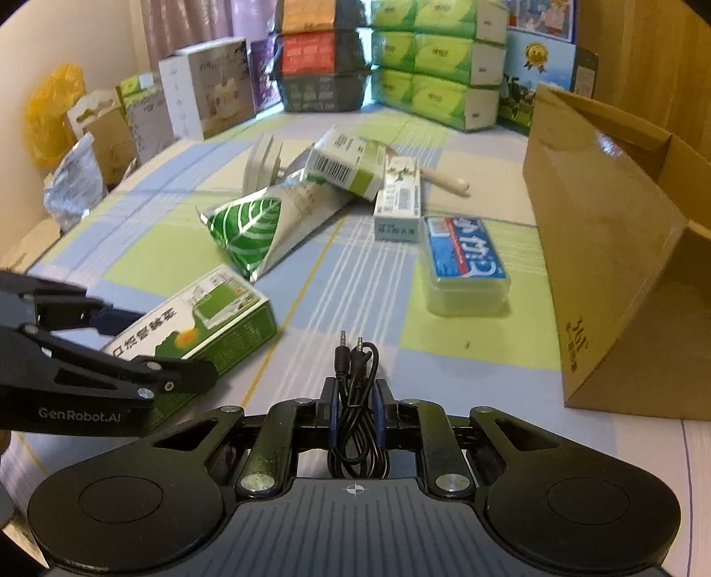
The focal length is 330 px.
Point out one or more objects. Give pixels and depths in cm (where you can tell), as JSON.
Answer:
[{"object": "coiled black audio cable", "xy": [356, 400]}, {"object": "open cardboard box", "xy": [622, 249], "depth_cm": 11.9}, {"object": "blue label", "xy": [465, 266], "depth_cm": 20.6}]

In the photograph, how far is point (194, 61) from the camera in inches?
15.89

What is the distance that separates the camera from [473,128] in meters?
0.47

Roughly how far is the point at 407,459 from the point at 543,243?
0.763 ft

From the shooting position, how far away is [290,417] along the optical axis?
84 millimetres

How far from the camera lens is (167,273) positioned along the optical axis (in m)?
0.26

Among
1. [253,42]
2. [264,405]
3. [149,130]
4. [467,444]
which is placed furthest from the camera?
[149,130]

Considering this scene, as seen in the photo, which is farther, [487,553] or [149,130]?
[149,130]

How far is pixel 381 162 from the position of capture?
0.32m

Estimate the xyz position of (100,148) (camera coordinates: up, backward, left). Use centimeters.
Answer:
(59.7, -86.7, 95.1)

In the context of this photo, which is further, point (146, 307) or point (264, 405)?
point (146, 307)

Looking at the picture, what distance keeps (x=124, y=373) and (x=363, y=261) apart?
193 mm

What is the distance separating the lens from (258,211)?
255mm

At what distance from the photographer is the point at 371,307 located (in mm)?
228

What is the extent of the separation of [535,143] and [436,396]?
306mm

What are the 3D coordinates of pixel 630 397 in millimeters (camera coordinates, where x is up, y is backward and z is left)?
(-53, -140, -161)

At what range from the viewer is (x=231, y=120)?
53.8 centimetres

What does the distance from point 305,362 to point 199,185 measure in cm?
31.9
